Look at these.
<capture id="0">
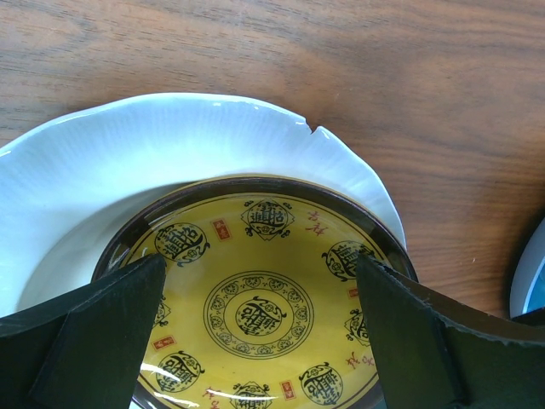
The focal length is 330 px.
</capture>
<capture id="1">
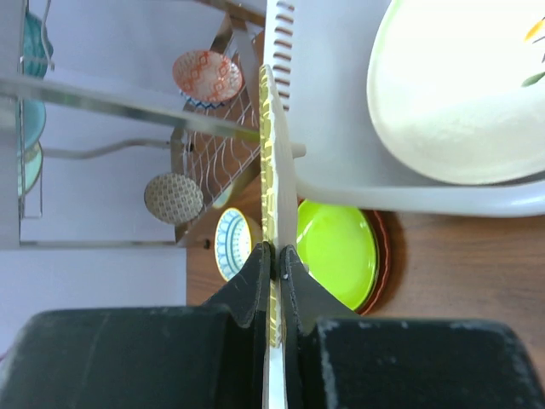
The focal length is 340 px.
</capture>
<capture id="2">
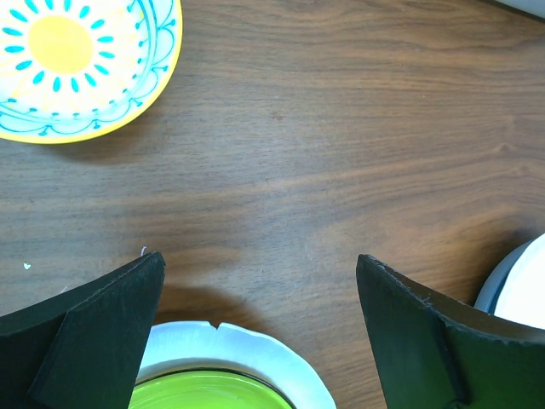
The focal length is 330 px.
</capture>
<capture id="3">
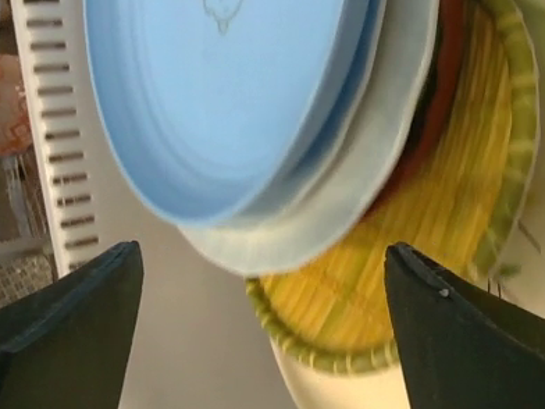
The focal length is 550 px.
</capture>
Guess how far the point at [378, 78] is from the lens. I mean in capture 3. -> 15.6 centimeters
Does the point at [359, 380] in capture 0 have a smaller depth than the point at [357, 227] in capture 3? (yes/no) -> yes
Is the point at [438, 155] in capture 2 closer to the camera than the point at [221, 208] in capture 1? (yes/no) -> yes
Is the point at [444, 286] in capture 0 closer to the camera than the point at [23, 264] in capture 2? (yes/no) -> no
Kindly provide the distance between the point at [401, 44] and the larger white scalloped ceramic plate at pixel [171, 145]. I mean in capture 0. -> 12.9 centimeters
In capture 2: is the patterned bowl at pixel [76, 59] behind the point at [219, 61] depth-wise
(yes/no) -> no
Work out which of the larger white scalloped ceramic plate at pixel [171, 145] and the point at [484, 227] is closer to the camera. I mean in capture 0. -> the larger white scalloped ceramic plate at pixel [171, 145]
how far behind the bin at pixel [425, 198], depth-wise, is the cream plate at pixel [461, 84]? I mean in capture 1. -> 6.2 centimeters
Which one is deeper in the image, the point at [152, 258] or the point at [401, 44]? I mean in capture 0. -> the point at [401, 44]
